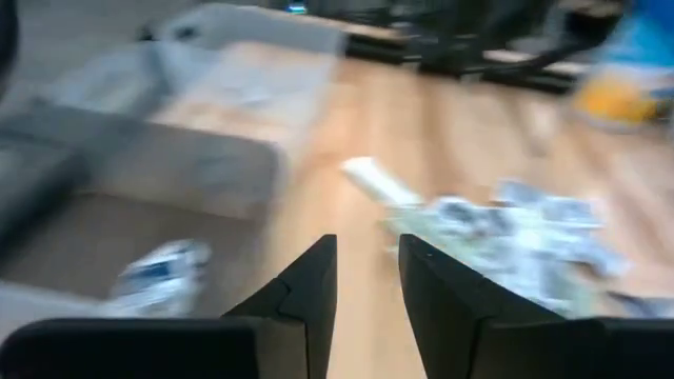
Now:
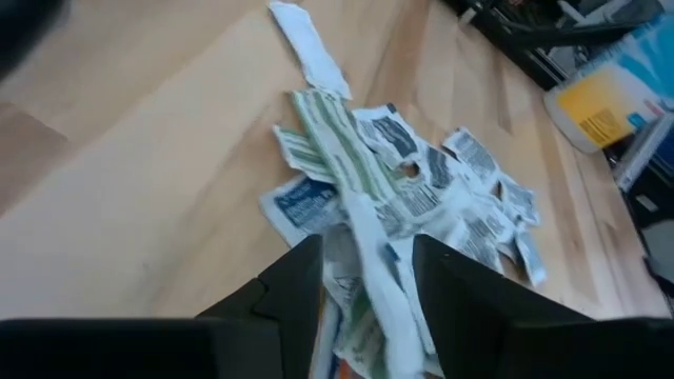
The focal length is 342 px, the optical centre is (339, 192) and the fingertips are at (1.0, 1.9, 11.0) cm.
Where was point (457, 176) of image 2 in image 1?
[514, 220]
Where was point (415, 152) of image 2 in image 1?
[476, 219]
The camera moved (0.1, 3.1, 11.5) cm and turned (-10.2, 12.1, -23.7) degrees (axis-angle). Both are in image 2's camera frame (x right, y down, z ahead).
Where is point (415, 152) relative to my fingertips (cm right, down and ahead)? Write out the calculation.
In image 1: (476, 219)
Lens distortion: small
With the camera's turn undone = (476, 219) rotated by (10.2, -12.1, 23.7) degrees = (390, 195)
Shift in y = 195 - 152 = 43 px
Pixels from centre = 195 - 192 = 3 px
Depth = (focal length * move down - pixels from centre * move ahead) / shift = (342 * 3.1 - 3 * 11.5) / 43 = (1060.2 - 34.5) / 43 = 1025.7 / 43 = 23.9 cm
Right of the camera = (x - centre x) * depth / focal length = (415 - 339) * 23.9 / 342 = 5.3 cm
Down from the camera = (y - centre y) * depth / focal length = (152 - 192) * 23.9 / 342 = -2.8 cm
Offset = (right, down, depth) - fingertips = (5.3, -2.8, 23.9) - (1.0, 1.9, 11.0) = (4.3, -4.7, 12.9) cm
Between the fingers? no
